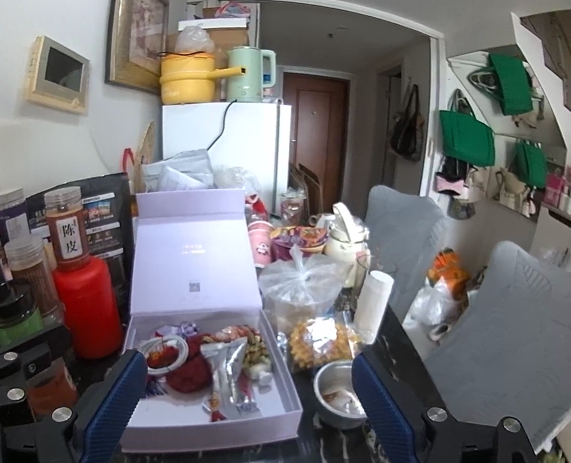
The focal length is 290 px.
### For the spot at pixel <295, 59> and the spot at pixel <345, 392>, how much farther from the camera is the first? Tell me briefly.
285 cm farther.

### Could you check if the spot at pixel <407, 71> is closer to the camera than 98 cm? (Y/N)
N

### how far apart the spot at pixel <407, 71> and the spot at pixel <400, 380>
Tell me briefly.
Estimated: 254 cm.

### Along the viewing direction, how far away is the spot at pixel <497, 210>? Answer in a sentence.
It's roughly 189 cm from the lens.

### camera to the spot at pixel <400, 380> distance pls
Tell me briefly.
Close to 41 cm.

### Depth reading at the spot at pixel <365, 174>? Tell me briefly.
349 cm.

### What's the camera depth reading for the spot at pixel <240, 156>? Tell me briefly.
Approximately 112 cm.

